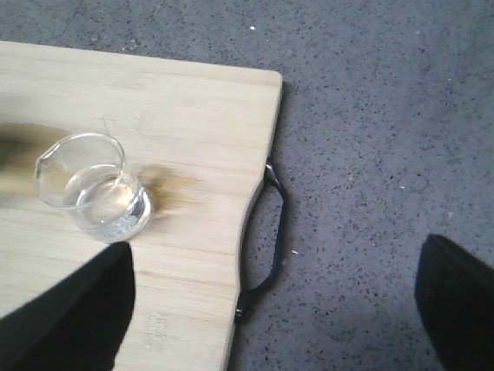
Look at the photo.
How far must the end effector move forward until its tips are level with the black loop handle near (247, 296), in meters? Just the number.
0.115

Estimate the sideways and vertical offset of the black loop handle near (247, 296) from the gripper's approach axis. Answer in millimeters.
left: 19, then down: 102

